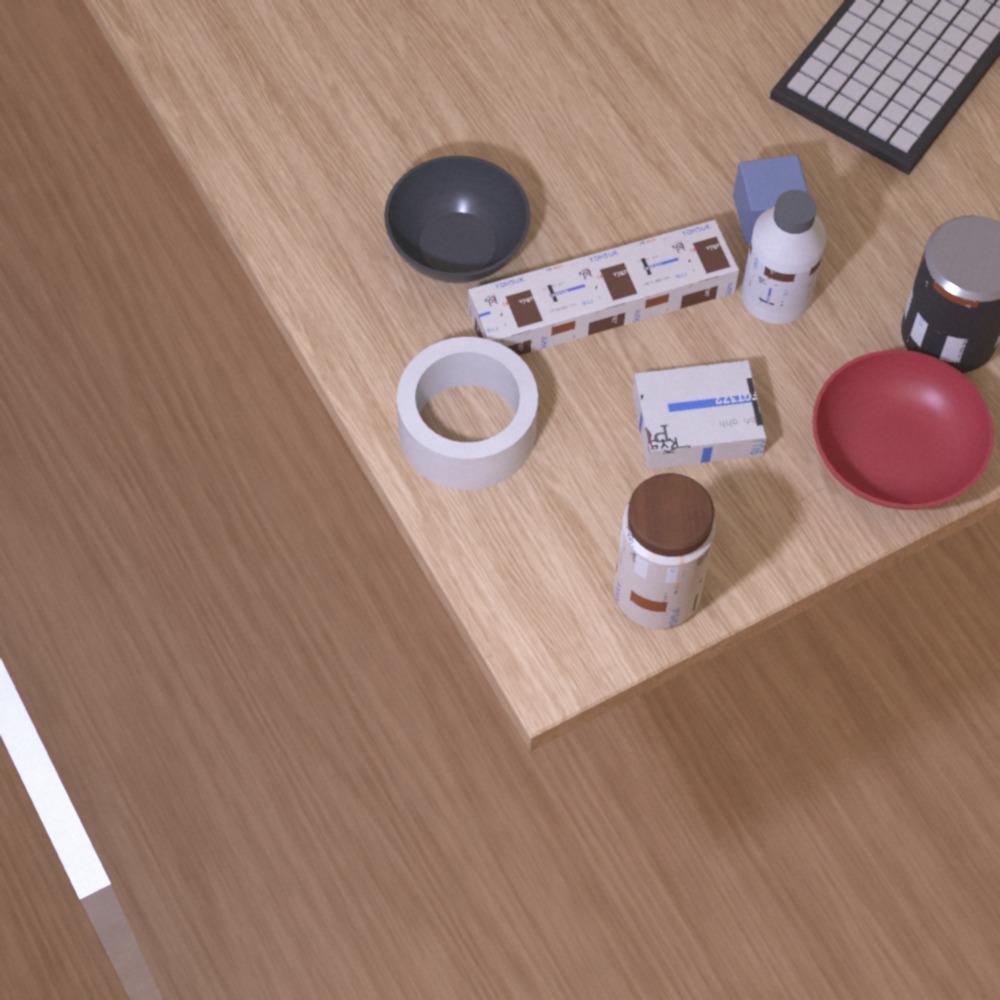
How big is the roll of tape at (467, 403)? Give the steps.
Physical size: about 11.2 cm
Endpoints: (467, 337), (467, 489)
Size in pixels = 489 - 337 = 152 px
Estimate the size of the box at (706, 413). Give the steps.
Physical size: about 9.0 cm
Endpoints: (638, 421), (759, 407)
Size in pixels = sqrt((759 - 638)^2 + (421 - 407)^2) = 122 px
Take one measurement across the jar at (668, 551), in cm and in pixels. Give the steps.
Physical size: about 6.0 cm
Endpoints: (620, 543), (708, 558)
Size in pixels = sqrt((708 - 620)^2 + (558 - 543)^2) = 89 px
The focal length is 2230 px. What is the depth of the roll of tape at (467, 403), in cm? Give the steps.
Depth = focal length * physical size / size in pixels = 2230 * 11.2 / 152 = 164.3 cm
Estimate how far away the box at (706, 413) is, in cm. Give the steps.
Depth = focal length * physical size / size in pixels = 2230 * 9.0 / 122 = 164.5 cm
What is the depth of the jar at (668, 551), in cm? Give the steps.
Depth = focal length * physical size / size in pixels = 2230 * 6.0 / 89 = 150.3 cm
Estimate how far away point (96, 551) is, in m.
2.40
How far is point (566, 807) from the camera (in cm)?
227.4
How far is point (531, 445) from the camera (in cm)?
164.0
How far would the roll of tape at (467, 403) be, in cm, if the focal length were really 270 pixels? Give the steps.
Depth = focal length * physical size / size in pixels = 270 * 11.2 / 152 = 19.9 cm
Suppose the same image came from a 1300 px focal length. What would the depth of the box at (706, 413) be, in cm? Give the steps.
Depth = focal length * physical size / size in pixels = 1300 * 9.0 / 122 = 95.9 cm
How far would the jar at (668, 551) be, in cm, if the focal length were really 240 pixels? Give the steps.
Depth = focal length * physical size / size in pixels = 240 * 6.0 / 89 = 16.2 cm
